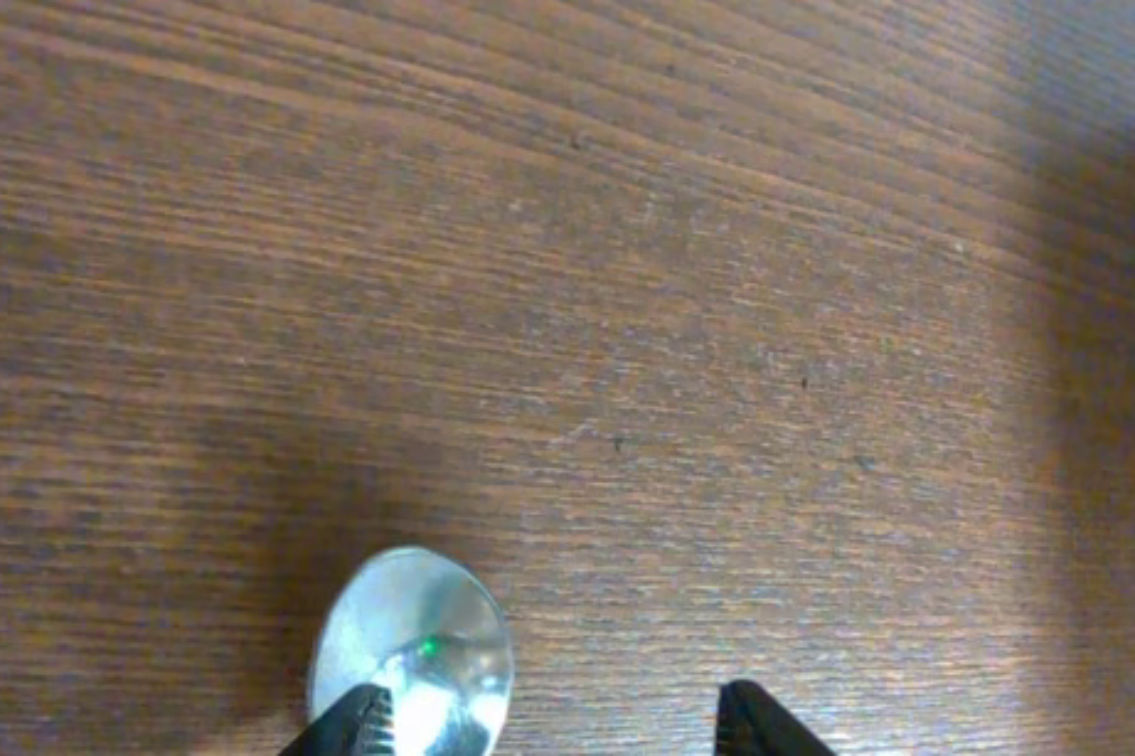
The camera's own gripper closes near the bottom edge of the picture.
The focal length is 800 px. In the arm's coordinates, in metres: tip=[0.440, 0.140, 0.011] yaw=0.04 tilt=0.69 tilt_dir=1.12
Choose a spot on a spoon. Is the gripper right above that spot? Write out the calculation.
Spoon: pixel (417, 668)
Where the gripper would land: (519, 707)
Offset right in the image ≈ -0.015 m
Offset up in the image ≈ 0.007 m
Image right, in the arm's axes = (cos(yaw), sin(yaw)) = (cos(0.04), sin(0.04)) = (0.999, 0.040)
Image up, in the arm's axes = (-sin(yaw), cos(yaw)) = (-0.040, 0.999)
Move = offset right × image right + offset up × image up = -0.015 × (0.999, 0.040) + 0.007 × (-0.040, 0.999) = (-0.015, 0.006) m
Target = tip + move = (0.440, 0.140) + (-0.015, 0.006) = (0.425, 0.146) m
Distance to move = √((-0.015)² + 0.006²) = 0.016 m
Lined up (within 0.02 m)? 0.016 < 0.02, so yes
